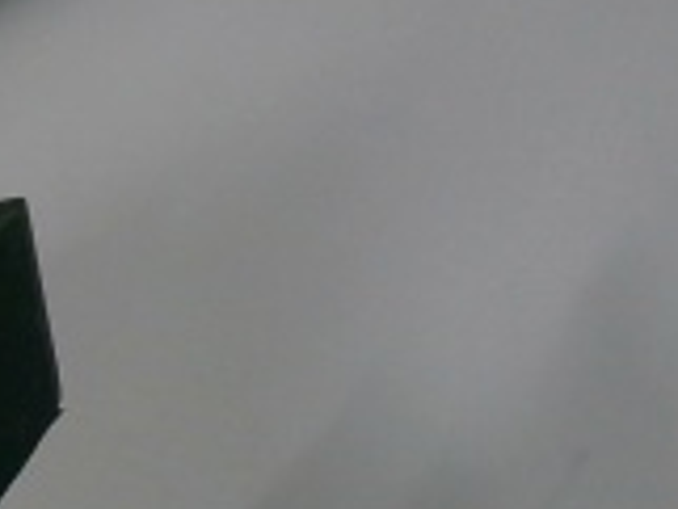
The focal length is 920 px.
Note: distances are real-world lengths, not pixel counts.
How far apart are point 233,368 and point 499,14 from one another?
0.313 ft

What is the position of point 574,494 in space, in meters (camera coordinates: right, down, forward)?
(0.036, 0.037, 0.137)

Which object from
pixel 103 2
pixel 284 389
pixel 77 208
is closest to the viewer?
pixel 284 389

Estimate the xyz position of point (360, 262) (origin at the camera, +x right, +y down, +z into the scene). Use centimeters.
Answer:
(0.4, 0.2, 16.2)

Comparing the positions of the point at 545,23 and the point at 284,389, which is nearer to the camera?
the point at 284,389

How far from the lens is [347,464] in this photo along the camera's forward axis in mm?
143

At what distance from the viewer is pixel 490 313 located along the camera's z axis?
0.510ft

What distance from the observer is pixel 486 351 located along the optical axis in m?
0.152

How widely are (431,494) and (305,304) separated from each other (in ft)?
0.130

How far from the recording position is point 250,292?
0.527 ft

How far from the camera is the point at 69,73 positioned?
19.2 centimetres

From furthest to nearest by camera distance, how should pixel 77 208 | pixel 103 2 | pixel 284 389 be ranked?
1. pixel 103 2
2. pixel 77 208
3. pixel 284 389

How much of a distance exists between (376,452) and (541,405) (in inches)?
1.08

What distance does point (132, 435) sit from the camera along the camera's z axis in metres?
0.148

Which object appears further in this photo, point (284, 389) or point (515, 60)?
point (515, 60)

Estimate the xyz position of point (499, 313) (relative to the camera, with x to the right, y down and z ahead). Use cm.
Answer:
(2.8, 1.0, 15.5)

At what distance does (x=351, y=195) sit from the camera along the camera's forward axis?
17.0cm

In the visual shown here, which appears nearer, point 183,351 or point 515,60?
point 183,351

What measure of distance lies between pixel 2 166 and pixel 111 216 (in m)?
0.026

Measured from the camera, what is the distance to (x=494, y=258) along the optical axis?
0.529ft

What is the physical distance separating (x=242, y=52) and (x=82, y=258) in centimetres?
5.6

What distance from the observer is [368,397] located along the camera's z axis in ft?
0.487

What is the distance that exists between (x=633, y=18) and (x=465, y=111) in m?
0.045
